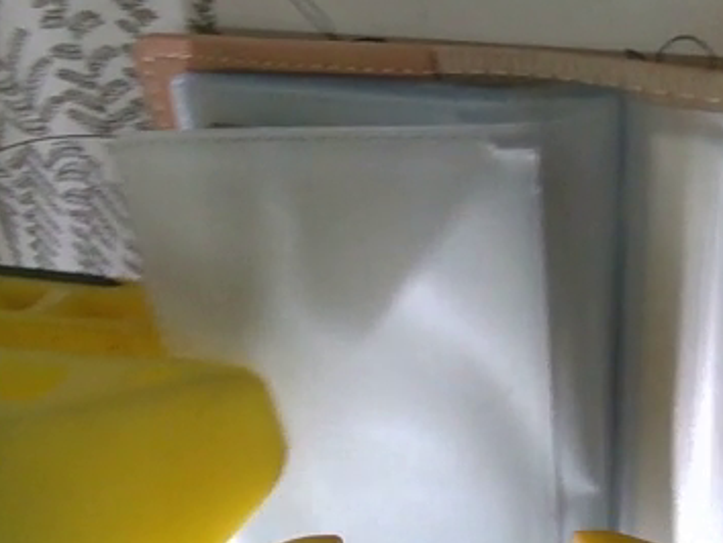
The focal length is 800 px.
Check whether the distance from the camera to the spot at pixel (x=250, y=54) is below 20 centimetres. yes
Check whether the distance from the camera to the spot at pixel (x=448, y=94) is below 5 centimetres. no
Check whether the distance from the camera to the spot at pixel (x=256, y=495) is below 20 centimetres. yes
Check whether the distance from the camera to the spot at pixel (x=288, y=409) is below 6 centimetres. no
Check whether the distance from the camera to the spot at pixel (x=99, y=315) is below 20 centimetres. yes
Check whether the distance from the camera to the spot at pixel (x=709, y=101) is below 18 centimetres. yes
